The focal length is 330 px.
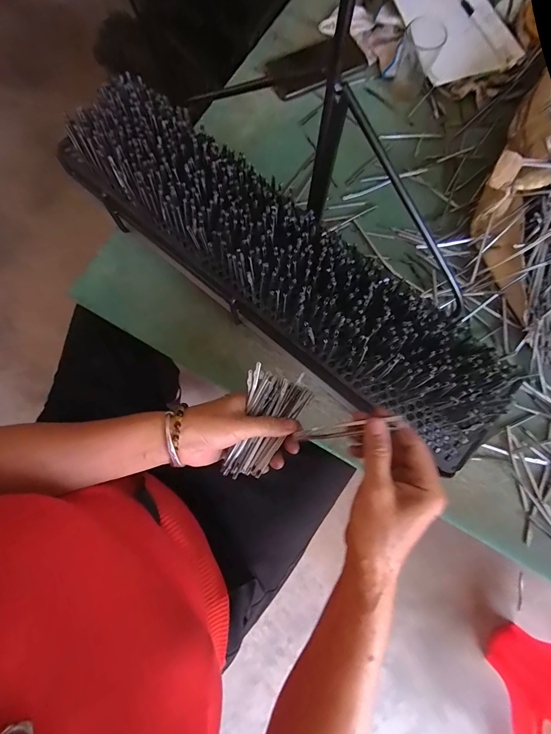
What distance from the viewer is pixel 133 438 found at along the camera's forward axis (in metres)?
0.307

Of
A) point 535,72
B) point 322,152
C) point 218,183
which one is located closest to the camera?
point 322,152

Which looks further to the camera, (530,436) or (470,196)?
(470,196)

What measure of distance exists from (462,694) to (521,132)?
130.1 centimetres

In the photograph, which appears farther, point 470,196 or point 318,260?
point 470,196

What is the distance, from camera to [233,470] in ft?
1.097

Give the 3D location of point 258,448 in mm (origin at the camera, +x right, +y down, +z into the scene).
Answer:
(-17, 83, 335)

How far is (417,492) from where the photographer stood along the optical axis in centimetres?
25.6

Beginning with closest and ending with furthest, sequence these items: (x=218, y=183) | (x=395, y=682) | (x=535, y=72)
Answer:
(x=218, y=183) → (x=535, y=72) → (x=395, y=682)

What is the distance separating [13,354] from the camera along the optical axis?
1.127m

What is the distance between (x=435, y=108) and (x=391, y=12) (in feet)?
0.593

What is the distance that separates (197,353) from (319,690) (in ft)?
1.184

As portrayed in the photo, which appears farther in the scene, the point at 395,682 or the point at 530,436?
the point at 395,682

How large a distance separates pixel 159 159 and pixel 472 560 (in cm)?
121.0

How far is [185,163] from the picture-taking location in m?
0.368

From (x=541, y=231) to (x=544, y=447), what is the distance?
28.1 centimetres

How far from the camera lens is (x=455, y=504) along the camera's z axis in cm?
40.6

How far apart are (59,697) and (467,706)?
47.43 inches

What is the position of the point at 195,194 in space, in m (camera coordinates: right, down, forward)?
(-0.088, -0.189, 0.361)

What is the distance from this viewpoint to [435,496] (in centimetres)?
25.5

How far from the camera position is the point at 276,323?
373 mm

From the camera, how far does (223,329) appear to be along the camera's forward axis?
449mm

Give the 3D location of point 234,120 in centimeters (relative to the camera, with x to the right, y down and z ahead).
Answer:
(-6.6, -39.4, 52.4)
